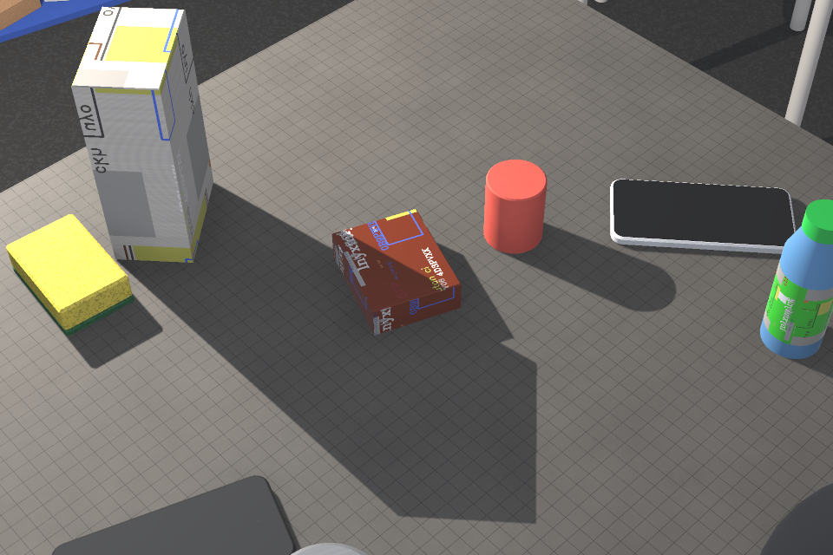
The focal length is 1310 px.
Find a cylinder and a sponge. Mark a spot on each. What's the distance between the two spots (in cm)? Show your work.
Cylinder: pixel (514, 205), depth ≈ 98.3 cm
Sponge: pixel (69, 274), depth ≈ 97.1 cm
Gap in the image plane ≈ 33.6 cm
Depth gap = 98.3 - 97.1 = 1.2 cm
Straight-line distance = √(gap in the image plane² + depth gap²) = √(33.6² + 1.2²) = 33.6 cm
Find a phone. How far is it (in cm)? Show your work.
Pixel: (700, 216)
Edges: (610, 211), (794, 221)
Span in the image = √((794 - 610)² + (221 - 211)²) = 184 px
Real span ≈ 14.4 cm
Depth = focal length × real span / span in the image = 1310 × 14.4 / 184 = 102.5 cm
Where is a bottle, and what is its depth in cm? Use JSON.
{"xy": [803, 287], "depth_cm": 89.6}
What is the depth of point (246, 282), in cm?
100.4
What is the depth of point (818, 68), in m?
2.423
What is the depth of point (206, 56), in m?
2.458
